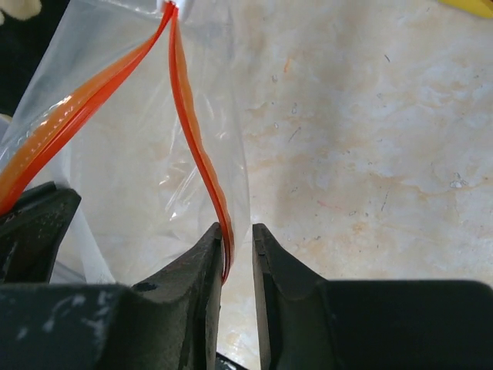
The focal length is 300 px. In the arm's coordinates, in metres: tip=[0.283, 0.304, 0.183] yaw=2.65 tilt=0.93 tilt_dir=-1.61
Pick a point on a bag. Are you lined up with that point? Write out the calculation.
Bag: pixel (146, 208)
Going straight down, the gripper lands at: (327, 199)
Error right in the image ≈ -0.251 m
Error up in the image ≈ -0.029 m
Image right, in the arm's axes = (cos(yaw), sin(yaw)) = (cos(2.65), sin(2.65)) = (-0.882, 0.472)
Image up, in the arm's axes = (-sin(yaw), cos(yaw)) = (-0.472, -0.882)
Move = error right × image right + error up × image up = -0.251 × (-0.882, 0.472) + (-0.029) × (-0.472, -0.882) = (0.235, -0.093) m
New position = tip + move = (0.283, 0.304) + (0.235, -0.093) = (0.518, 0.211) m
Length of the move = √(0.235² + (-0.093)²) = 0.253 m
Lined up (within 0.02 m)? 0.253 ≥ 0.02, so no
